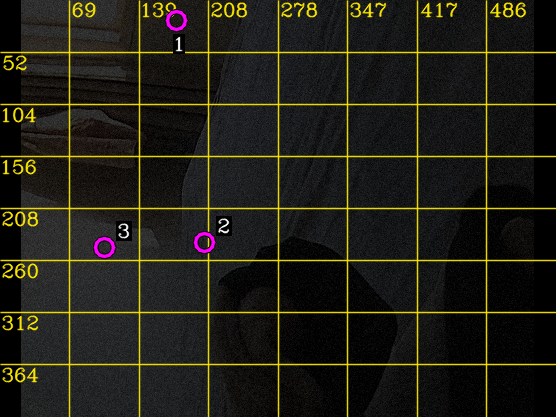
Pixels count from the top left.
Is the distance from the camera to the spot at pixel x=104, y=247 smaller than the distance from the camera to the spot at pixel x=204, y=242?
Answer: no
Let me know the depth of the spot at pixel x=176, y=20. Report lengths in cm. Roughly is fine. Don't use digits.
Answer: two hundred fifty centimetres
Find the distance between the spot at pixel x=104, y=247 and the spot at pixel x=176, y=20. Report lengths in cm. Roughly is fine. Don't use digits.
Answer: one hundred nineteen centimetres
